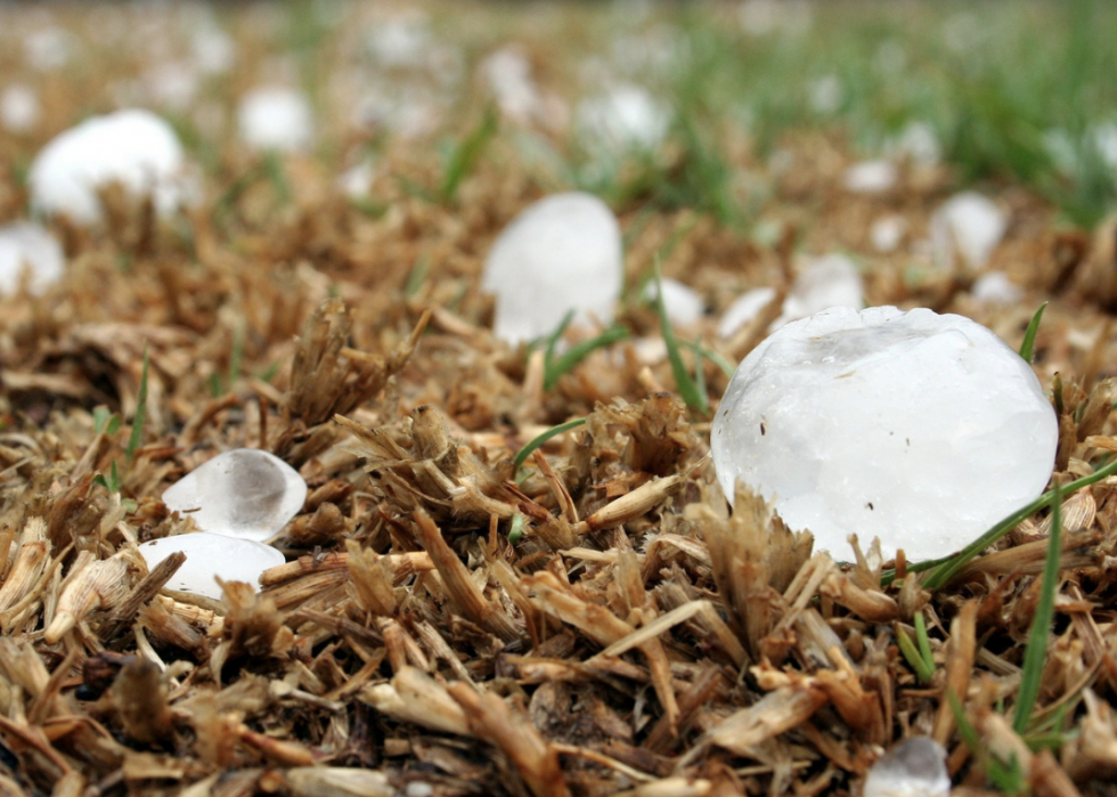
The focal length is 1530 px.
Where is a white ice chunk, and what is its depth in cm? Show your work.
Pixel: (886, 430)
Edges: (715, 420), (1057, 440)
Apparent span = √((1057 - 715)² + (440 - 420)²) = 343 px
True span ≈ 4.0 cm
Distance from the camera = focal length × true span / apparent span = 1530 × 4.0 / 343 = 17.8 cm
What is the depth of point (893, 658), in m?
0.177
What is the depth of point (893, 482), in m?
0.177
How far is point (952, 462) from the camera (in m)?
0.176
